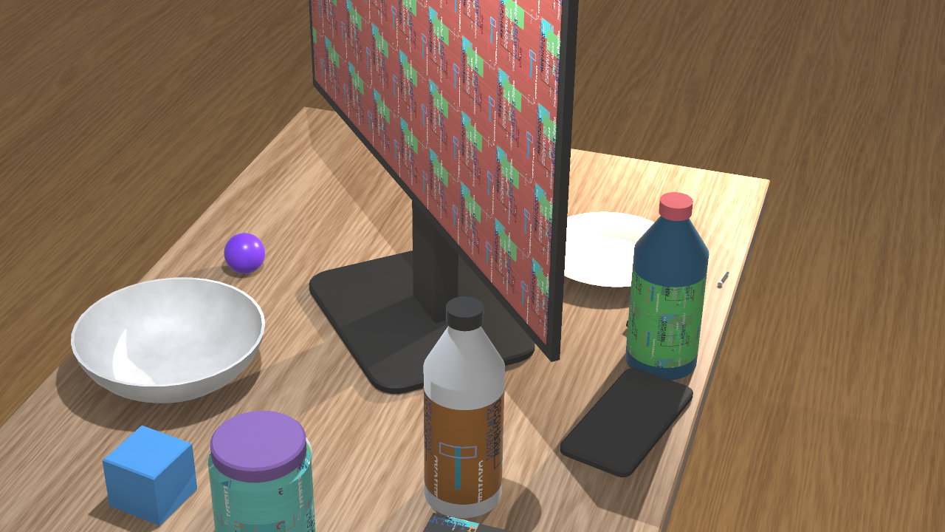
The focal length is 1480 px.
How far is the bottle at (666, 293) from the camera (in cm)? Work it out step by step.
True size ≈ 18.1 cm
Endpoints: (657, 375), (678, 192)
Apparent size = √((678 - 657)² + (375 - 192)²) = 184 px
Depth = focal length · true size / apparent size = 1480 · 18.1 / 184 = 145.6 cm
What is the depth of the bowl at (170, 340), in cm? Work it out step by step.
True size ≈ 17.5 cm
Endpoints: (71, 340), (261, 340)
Apparent size = 261 - 71 = 190 px
Depth = focal length · true size / apparent size = 1480 · 17.5 / 190 = 136.3 cm
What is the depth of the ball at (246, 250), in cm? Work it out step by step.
True size ≈ 4.2 cm
Endpoints: (230, 267), (259, 238)
Apparent size = √((259 - 230)² + (267 - 238)²) = 41 px
Depth = focal length · true size / apparent size = 1480 · 4.2 / 41 = 151.6 cm
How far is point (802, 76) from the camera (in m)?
4.20
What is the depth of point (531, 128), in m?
1.14
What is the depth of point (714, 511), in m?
2.65
